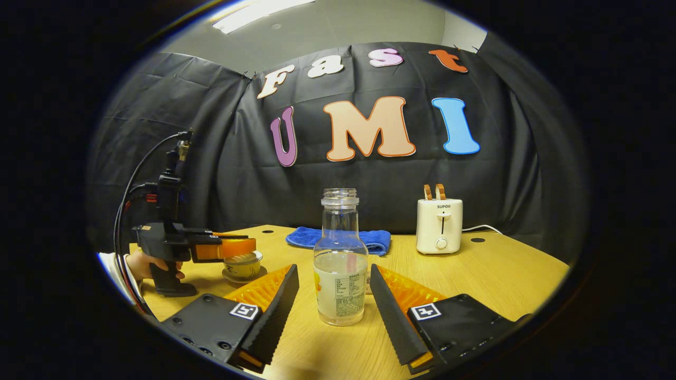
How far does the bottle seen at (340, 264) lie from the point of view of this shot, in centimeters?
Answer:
Roughly 14.2 cm.
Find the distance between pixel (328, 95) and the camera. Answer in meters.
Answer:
Roughly 0.694 m.
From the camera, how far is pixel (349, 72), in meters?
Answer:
Roughly 0.644 m.
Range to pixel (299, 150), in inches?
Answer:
Roughly 30.5 in.
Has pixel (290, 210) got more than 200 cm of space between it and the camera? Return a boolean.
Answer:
False
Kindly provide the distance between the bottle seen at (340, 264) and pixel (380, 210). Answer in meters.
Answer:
Roughly 0.512 m.
